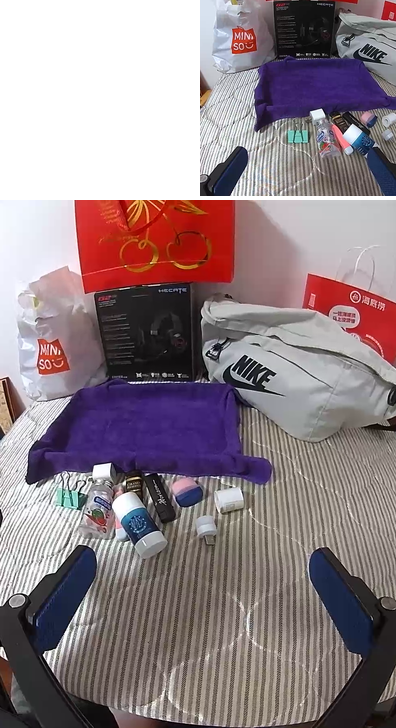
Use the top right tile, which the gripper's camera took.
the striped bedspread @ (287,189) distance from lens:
22 centimetres
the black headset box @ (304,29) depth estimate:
47 centimetres
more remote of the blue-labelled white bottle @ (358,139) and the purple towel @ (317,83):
The purple towel
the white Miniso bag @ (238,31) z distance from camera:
39 centimetres
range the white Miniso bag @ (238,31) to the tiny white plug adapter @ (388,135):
50 centimetres
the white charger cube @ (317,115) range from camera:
31 centimetres
